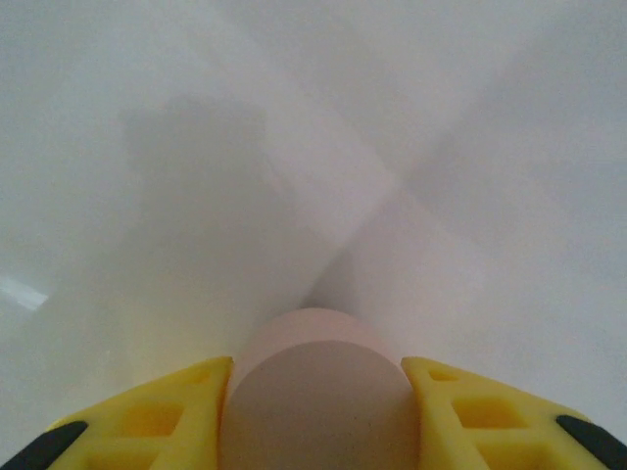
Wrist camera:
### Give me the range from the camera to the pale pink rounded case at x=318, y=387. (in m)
0.067 meters.

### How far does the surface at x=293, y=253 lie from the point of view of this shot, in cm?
9.7 centimeters.

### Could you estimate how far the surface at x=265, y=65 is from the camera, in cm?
8.6 centimeters.

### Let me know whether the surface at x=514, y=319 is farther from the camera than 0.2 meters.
No.

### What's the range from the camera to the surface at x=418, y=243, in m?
0.106 meters.

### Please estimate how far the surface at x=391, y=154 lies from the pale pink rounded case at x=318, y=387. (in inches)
2.4 inches.

